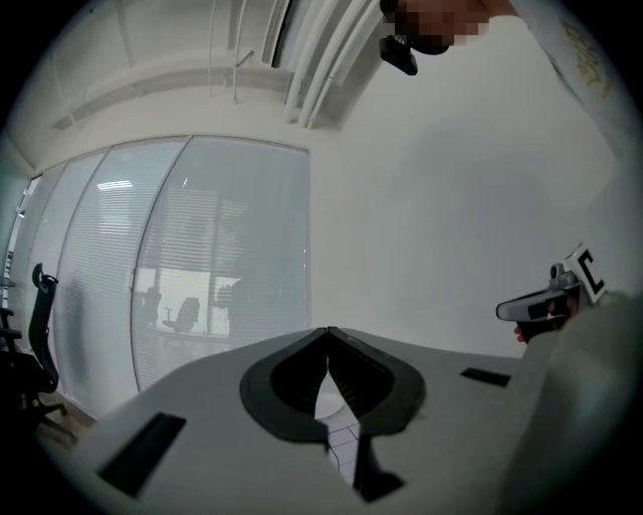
1. Estimate the extra distance from the camera to the spot at (209, 190) compared with the spot at (449, 198).
Around 352 millimetres.
2. Estimate the extra distance from the camera to the spot at (340, 245) compared with the spot at (429, 249).
Around 497 millimetres.
3. I'd like to know the distance between the spot at (429, 249) and the spot at (218, 133).
Around 1693 millimetres.
4. What is the true 3D distance from the spot at (360, 171) to the spot at (209, 190)?
Around 1051 millimetres.
